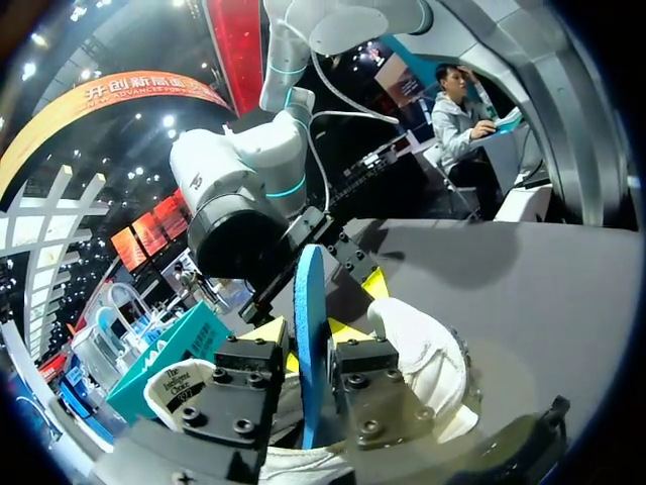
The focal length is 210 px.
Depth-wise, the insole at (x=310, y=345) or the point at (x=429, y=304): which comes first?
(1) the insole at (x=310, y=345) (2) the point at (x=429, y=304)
1
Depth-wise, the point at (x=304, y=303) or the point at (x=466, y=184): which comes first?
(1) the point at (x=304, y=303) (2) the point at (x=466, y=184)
1
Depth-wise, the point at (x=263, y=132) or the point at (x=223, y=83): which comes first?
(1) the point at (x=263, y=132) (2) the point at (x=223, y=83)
1
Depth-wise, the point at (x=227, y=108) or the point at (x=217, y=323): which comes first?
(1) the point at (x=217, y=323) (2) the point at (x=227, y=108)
1
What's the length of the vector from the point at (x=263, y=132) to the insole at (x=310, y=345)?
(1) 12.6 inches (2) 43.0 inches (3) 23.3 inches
1
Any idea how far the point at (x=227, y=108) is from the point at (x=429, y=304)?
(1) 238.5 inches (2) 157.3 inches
1
